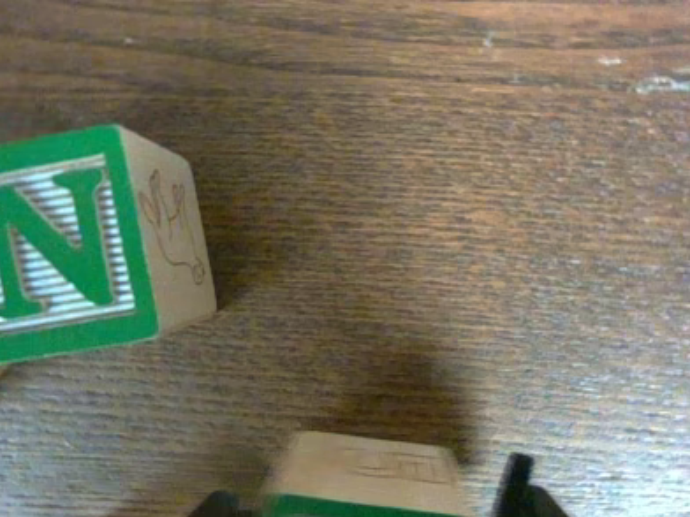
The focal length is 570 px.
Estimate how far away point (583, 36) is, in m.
0.102
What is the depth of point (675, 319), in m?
0.106
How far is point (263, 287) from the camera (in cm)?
11.0
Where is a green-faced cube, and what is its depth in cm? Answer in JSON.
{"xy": [66, 211], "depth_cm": 7.9}
